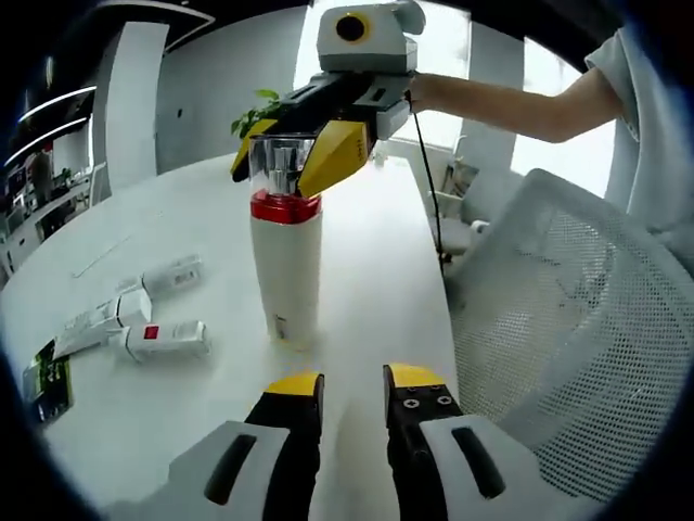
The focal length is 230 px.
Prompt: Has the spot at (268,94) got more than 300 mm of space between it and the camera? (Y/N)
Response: Y

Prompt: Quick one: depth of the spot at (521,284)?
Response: 17.5 cm

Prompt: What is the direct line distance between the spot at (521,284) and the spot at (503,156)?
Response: 243.3 cm

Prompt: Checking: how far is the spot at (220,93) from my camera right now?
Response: 185.8 cm

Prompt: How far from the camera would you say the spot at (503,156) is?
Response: 182.2 cm

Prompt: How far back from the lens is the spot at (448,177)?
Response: 196.1 cm

